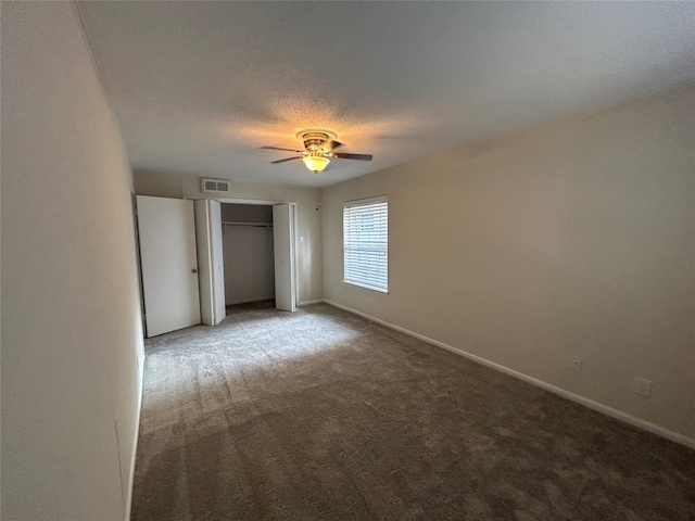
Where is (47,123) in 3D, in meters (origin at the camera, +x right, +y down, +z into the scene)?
(-0.85, -0.39, 0.83)

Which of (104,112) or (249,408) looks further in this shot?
(249,408)

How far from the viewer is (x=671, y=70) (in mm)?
1752

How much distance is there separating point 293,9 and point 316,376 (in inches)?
112

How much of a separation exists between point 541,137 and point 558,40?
53.2 inches

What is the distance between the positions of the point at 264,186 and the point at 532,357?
4716 millimetres

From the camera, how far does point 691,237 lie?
1.97m

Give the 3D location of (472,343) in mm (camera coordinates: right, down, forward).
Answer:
(1426, 944, 3348)

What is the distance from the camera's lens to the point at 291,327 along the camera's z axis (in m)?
4.57

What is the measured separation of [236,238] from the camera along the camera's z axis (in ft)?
20.0

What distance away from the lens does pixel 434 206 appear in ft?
12.0

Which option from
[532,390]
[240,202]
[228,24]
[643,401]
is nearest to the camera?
[228,24]

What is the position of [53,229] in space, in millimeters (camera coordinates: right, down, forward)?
(-827, -87, 830)

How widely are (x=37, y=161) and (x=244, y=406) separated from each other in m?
2.30

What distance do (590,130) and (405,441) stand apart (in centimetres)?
280

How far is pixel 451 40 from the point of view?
1457 millimetres

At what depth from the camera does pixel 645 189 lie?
213cm

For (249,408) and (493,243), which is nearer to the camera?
(249,408)

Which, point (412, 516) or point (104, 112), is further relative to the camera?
point (104, 112)

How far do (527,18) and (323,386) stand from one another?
2.91 m

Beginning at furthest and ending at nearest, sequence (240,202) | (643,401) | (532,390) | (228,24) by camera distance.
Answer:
(240,202), (532,390), (643,401), (228,24)

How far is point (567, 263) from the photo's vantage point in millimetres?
2551

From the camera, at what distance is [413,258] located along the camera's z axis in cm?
401
